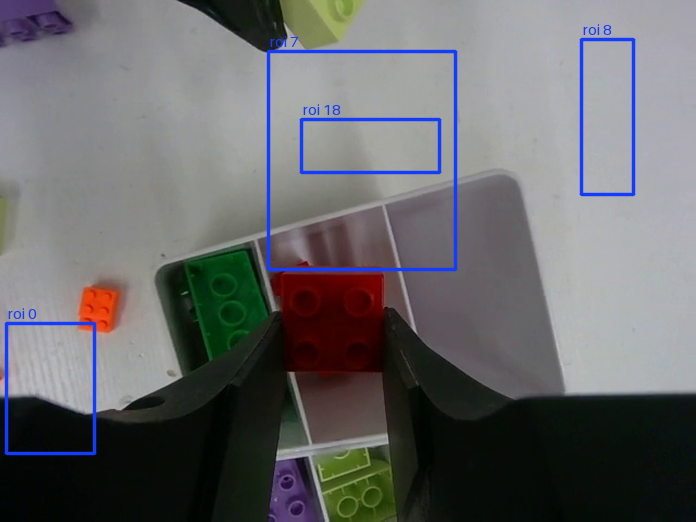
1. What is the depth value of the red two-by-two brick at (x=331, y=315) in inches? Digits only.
5.1
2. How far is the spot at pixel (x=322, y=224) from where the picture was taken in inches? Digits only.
7.5
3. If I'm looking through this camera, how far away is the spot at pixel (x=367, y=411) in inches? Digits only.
7.9
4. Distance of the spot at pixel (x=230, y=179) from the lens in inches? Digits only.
10.3
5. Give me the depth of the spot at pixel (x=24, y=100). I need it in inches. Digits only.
9.2
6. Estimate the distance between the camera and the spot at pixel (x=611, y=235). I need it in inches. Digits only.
13.2
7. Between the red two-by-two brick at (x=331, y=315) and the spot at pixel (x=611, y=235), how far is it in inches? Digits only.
11.7
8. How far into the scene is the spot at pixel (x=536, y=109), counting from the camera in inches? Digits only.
12.4
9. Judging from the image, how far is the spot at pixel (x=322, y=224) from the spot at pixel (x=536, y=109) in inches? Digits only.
8.6
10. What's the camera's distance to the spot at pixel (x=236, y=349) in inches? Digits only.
4.2
